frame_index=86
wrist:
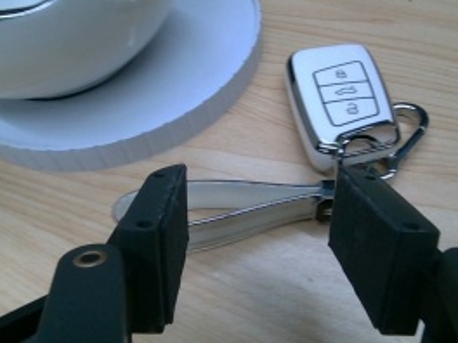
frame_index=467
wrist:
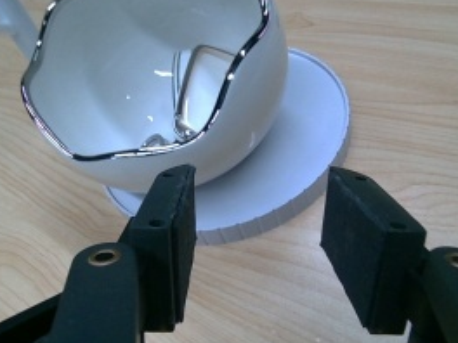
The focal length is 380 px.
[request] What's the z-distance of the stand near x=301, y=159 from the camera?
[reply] 21.3 cm
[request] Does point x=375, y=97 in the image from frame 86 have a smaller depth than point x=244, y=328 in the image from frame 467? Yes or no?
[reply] yes
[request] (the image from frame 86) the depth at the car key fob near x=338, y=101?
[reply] 15.2 cm
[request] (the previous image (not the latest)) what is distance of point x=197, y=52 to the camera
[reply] 18.5 cm
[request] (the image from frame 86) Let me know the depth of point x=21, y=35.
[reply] 11.9 cm
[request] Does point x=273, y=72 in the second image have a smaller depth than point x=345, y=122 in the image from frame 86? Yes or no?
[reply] no
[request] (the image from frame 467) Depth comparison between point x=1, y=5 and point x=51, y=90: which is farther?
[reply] point x=1, y=5
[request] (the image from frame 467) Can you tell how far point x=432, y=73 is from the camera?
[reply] 24.8 cm
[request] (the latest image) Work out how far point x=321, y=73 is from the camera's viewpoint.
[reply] 25.6 cm
